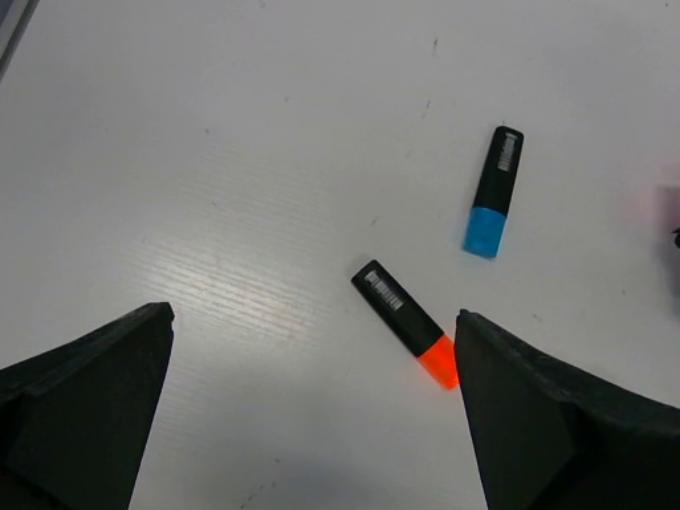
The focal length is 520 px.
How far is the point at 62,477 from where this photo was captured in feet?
0.294

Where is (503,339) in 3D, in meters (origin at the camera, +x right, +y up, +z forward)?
(0.036, -0.019, 0.115)

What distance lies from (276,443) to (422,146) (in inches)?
9.59

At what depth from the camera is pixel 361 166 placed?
0.395 metres

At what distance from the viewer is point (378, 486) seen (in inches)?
13.97

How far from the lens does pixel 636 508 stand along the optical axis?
0.201 feet

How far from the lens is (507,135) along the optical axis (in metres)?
0.406

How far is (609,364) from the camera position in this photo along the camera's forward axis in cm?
39.7

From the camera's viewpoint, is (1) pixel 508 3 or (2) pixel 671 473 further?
(1) pixel 508 3

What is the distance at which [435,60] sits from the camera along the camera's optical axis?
42.1cm

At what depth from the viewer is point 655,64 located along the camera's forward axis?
0.454m

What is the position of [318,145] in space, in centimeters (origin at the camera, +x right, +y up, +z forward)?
(-1.6, 8.3, 39.3)

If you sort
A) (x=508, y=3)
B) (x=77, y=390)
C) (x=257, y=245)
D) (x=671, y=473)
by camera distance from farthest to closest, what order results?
(x=508, y=3) > (x=257, y=245) > (x=77, y=390) > (x=671, y=473)

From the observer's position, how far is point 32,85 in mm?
369

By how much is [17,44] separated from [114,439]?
1.242ft

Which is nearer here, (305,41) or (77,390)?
(77,390)

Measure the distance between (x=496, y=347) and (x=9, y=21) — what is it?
441 millimetres

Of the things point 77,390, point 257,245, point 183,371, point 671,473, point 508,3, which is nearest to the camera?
point 671,473

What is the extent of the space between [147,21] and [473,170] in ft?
0.899

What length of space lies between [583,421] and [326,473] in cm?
30.8

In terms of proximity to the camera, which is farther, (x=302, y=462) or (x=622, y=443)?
(x=302, y=462)

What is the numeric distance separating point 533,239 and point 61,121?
0.361 m

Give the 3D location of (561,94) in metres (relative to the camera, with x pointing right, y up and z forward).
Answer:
(0.183, 0.133, 0.434)
